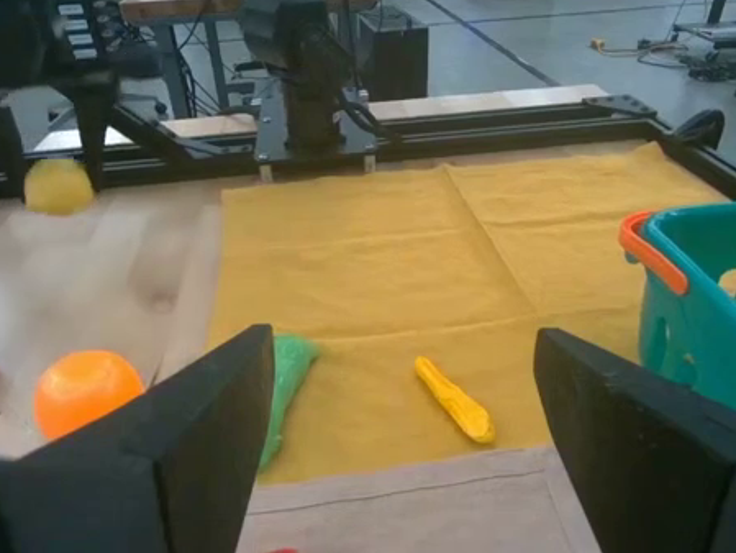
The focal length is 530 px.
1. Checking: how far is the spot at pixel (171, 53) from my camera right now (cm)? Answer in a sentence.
In this image, the depth of the spot at pixel (171, 53) is roughly 161.7 centimetres.
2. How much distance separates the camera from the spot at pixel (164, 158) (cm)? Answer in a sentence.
In this image, the depth of the spot at pixel (164, 158) is roughly 53.7 centimetres.
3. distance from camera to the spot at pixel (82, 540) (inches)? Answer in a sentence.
The distance from the camera to the spot at pixel (82, 540) is 1.7 inches.
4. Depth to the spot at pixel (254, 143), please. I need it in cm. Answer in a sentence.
The spot at pixel (254, 143) has a depth from the camera of 56.0 centimetres.
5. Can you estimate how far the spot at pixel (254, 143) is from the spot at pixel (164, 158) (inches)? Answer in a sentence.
The actual distance between the spot at pixel (164, 158) and the spot at pixel (254, 143) is close to 3.6 inches.
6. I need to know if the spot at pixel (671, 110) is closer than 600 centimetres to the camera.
yes
